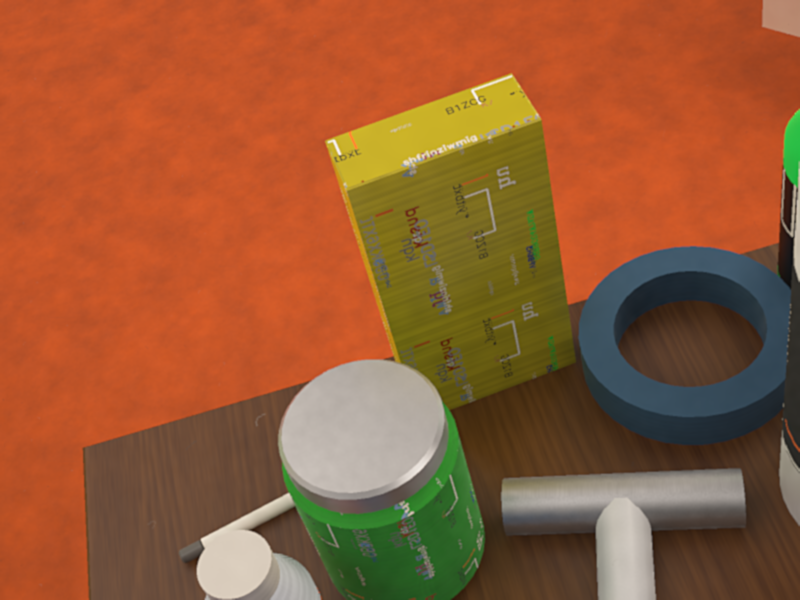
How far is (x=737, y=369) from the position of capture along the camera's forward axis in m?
0.628

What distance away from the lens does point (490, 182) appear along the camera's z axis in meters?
0.541

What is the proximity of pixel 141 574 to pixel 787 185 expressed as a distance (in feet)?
1.220

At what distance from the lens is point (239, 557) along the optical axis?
479mm

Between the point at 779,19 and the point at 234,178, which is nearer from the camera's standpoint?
the point at 779,19

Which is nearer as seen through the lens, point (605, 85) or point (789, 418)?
point (789, 418)

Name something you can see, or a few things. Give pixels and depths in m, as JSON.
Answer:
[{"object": "box", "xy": [461, 239], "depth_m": 0.560}]

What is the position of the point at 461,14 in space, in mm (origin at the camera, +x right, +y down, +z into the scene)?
(100, -465, 1997)

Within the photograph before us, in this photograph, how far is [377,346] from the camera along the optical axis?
1.568 meters

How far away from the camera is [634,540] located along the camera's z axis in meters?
0.549

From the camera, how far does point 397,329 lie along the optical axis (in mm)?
590

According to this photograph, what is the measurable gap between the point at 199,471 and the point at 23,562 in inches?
35.42

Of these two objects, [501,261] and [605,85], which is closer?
[501,261]

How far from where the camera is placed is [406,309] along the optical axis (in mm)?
582

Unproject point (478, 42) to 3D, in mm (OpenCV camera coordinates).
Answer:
(124, -408, 1940)

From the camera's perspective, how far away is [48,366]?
5.440ft

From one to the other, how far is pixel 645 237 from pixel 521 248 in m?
1.059

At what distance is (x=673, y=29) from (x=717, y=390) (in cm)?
137.8
